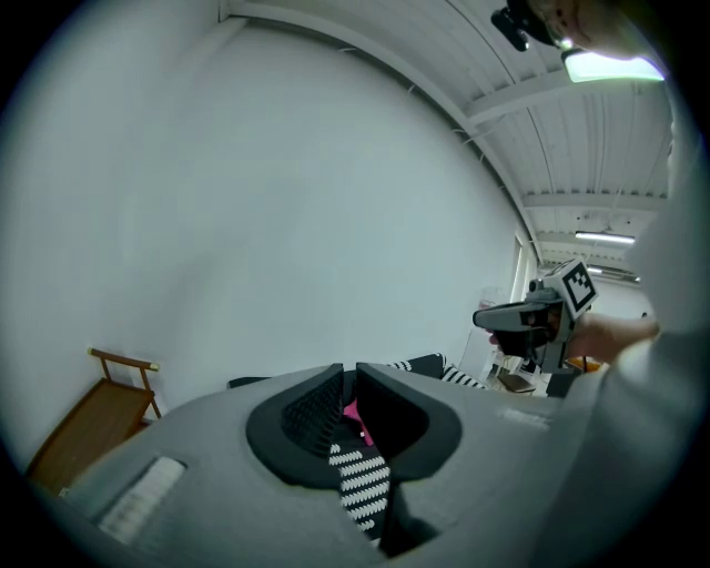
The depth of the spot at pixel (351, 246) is 83.9 centimeters.
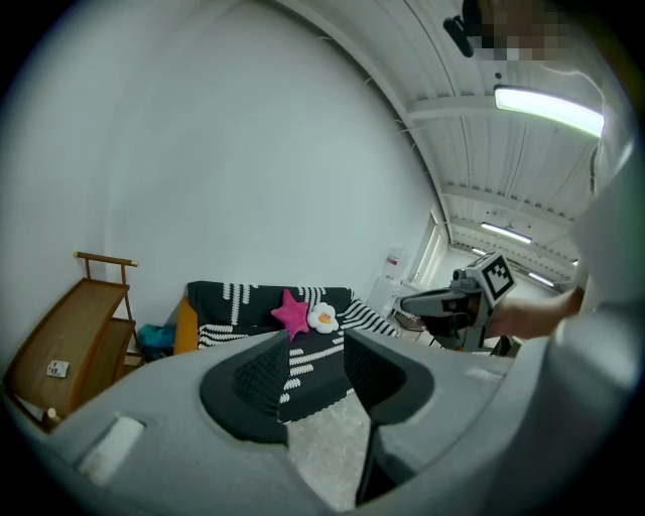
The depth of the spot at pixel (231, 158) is 70.3 centimeters.
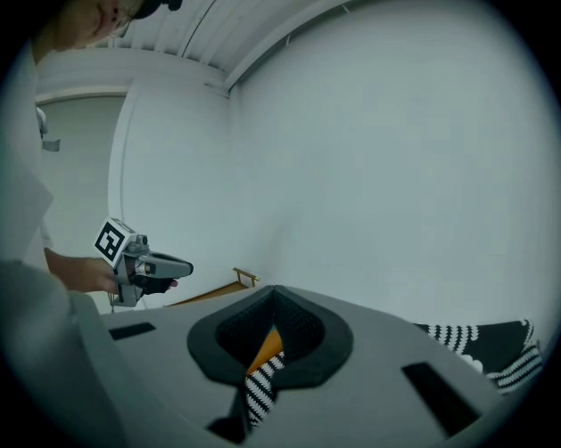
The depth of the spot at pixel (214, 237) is 109.7 centimeters.
